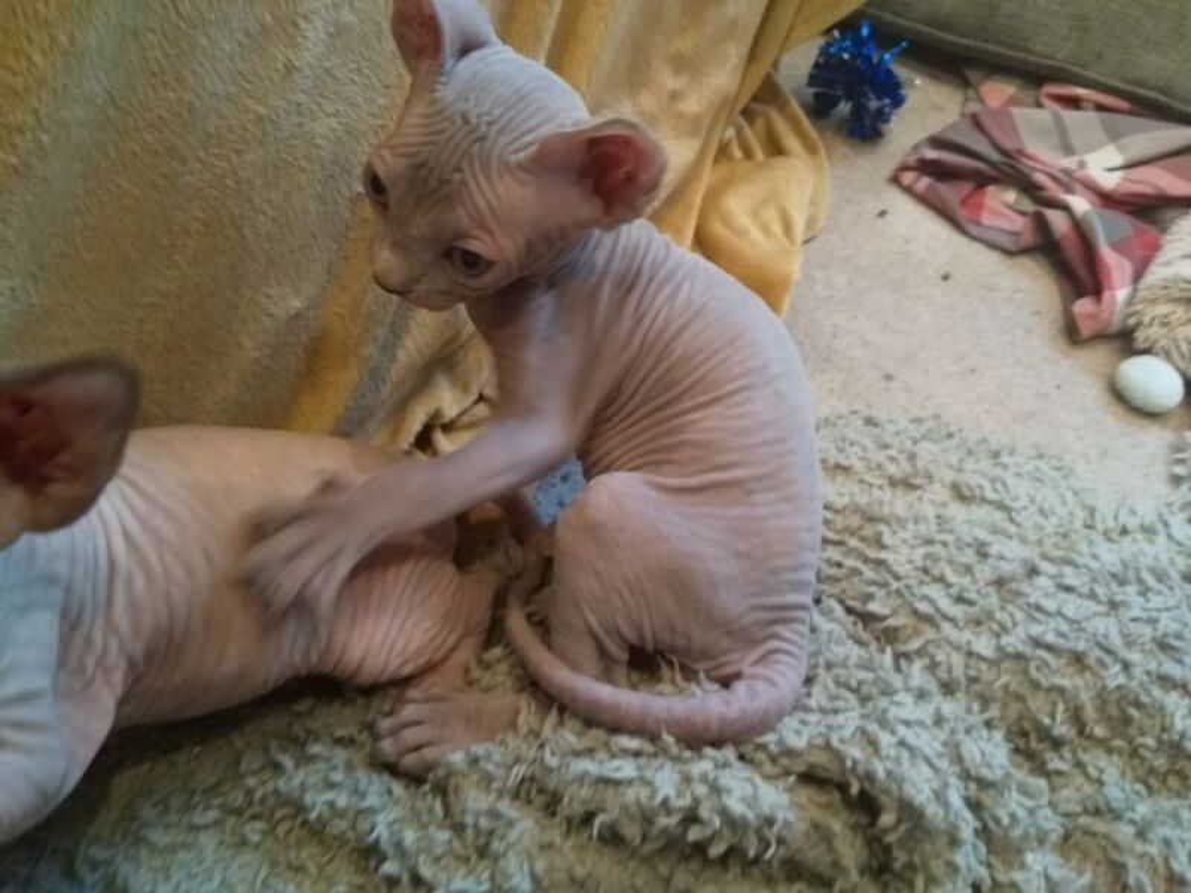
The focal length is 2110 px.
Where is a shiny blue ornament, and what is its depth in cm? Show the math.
Location: (856, 81)
Endpoints: (838, 30), (874, 139)
Apparent size = √((874 − 838)² + (139 − 30)²) = 115 px
Real size ≈ 5.0 cm
Distance from the camera = focal length × real size ÷ apparent size = 2110 × 5.0 ÷ 115 = 91.7 cm
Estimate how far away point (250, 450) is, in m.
0.622
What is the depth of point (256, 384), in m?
0.670
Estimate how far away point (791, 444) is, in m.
0.651
